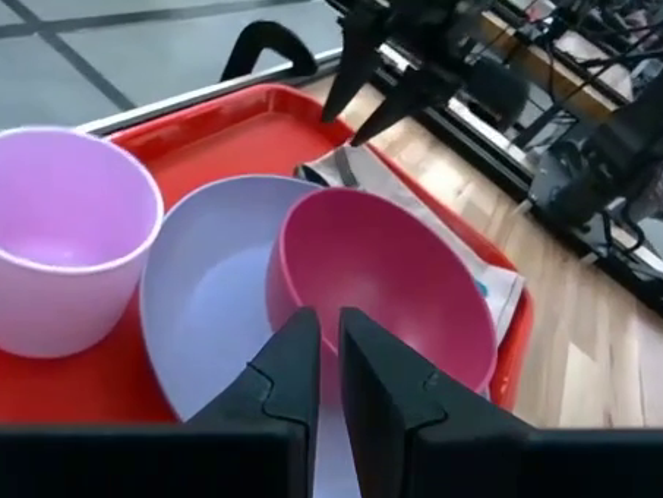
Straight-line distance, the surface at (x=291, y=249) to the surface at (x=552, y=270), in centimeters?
42 centimeters
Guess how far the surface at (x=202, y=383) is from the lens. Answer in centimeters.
28 centimeters
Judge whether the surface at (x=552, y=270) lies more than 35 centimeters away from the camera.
Yes
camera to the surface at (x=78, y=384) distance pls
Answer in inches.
9 inches
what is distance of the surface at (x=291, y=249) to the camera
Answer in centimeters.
30 centimeters
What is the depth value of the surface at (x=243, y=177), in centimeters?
36 centimeters
